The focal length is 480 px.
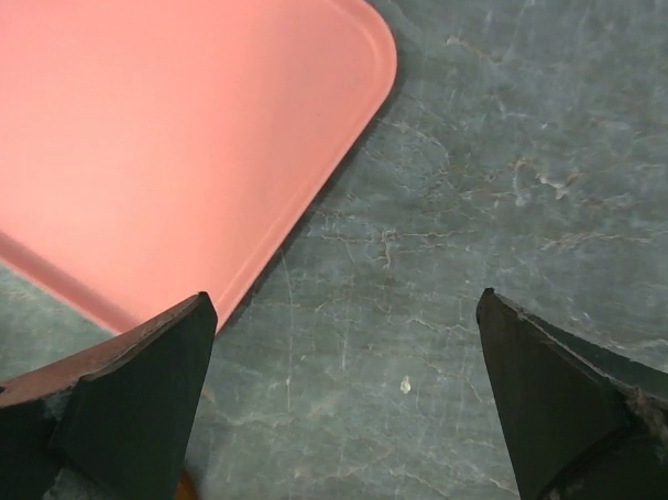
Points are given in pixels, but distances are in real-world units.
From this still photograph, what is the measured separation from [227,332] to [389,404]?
0.351ft

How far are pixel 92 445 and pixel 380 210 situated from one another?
0.696 ft

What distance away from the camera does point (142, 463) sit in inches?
3.89

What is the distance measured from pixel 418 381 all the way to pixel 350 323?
0.186 feet

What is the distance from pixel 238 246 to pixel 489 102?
165mm

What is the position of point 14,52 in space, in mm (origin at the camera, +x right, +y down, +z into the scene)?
(-164, -102, 249)

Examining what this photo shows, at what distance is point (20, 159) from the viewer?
0.255 metres

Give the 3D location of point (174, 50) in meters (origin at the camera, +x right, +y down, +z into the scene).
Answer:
(-0.084, -0.106, 0.253)

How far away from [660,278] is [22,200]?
14.86 inches

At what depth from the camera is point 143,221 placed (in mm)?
263

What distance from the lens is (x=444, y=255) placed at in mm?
280

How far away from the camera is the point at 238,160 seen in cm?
26.3

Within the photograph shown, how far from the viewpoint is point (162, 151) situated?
0.851 feet

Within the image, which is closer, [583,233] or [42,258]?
[42,258]

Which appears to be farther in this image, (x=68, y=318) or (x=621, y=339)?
(x=621, y=339)

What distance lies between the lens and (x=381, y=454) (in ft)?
0.963

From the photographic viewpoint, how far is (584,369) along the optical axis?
3.31 inches

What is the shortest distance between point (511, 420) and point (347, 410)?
18.2cm

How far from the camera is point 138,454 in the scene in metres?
0.097

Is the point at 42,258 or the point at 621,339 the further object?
the point at 621,339

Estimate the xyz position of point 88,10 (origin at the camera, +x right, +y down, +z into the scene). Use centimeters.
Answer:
(-12.7, -12.4, 24.8)
